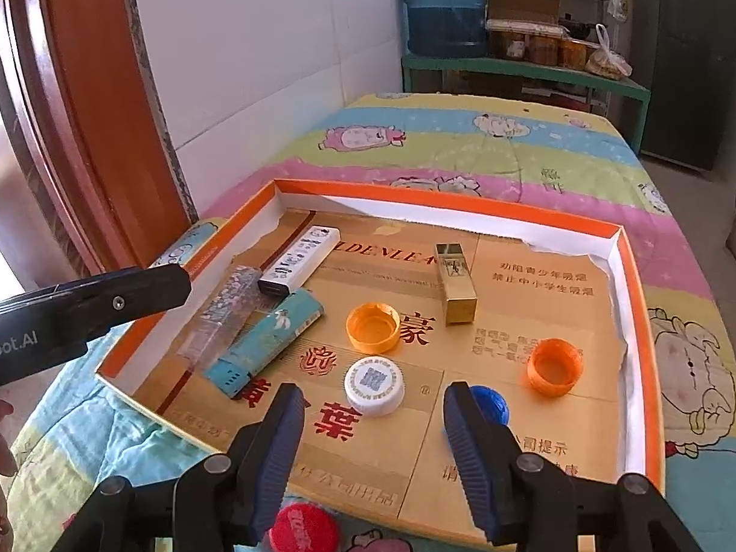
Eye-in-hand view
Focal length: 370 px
- With the gripper camera view in mind, would the white cap near (x=374, y=383) be wider than 59 millimetres? True or false?
- false
- To put the red cap near (x=302, y=531) where the blue cap near (x=492, y=401) is, should it go right or left in the photo?
- right
- vertically in the picture, does the blue cap near (x=492, y=401) go down or up to reach the gold box near (x=456, y=283)?
- up
- Does the blue cap near (x=492, y=401) appear to the left or to the right of the white cap near (x=374, y=383) in the frame?
- right
- Which direction on screen, down or up, brings the white cap near (x=374, y=383) to the red cap near (x=302, y=531)?
- down
- For the gold box near (x=456, y=283), the stationary target, which direction must the red cap near (x=302, y=531) be moved horizontally in the image?
- right
